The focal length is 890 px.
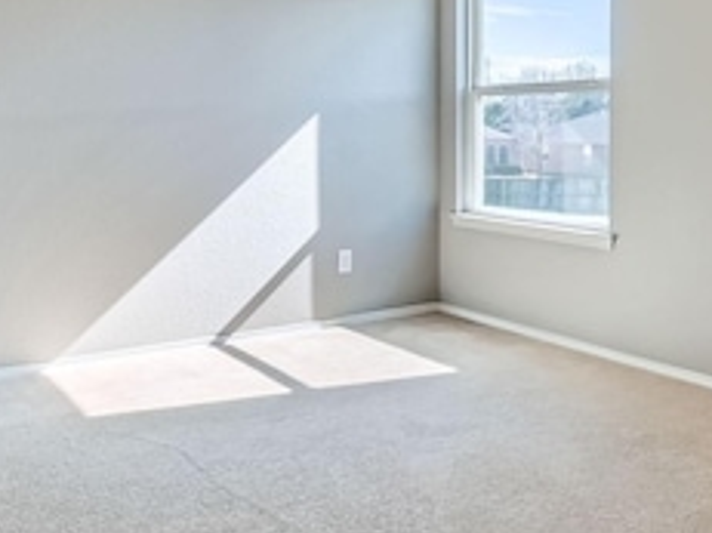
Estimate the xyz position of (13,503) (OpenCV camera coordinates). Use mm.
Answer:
(-972, 663, 2838)

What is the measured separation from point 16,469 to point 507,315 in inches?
103

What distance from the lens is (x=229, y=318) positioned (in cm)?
472

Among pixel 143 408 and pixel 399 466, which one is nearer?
pixel 399 466

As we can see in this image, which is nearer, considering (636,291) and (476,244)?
(636,291)

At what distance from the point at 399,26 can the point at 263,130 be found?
1040 millimetres

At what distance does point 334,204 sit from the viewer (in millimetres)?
4928

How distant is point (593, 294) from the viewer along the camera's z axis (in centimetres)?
430

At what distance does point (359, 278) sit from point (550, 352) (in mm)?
1234

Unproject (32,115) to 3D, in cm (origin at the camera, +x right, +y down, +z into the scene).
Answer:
(-141, -69, 406)

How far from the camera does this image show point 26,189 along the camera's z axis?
4096 mm

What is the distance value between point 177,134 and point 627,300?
90.6 inches

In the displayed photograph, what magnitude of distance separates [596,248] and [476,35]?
5.04ft

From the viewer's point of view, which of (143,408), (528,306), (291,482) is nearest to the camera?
(291,482)

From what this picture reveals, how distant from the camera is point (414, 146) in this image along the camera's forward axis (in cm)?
514

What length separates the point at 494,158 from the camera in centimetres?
500

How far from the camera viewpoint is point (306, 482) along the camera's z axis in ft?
9.54

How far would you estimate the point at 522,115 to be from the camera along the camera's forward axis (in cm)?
474

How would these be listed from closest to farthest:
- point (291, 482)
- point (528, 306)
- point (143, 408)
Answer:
point (291, 482)
point (143, 408)
point (528, 306)

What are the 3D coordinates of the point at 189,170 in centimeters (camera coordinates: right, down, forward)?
(-80, -49, 447)

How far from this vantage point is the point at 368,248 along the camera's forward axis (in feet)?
16.7

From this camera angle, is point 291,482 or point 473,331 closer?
point 291,482

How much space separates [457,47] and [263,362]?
6.85 feet
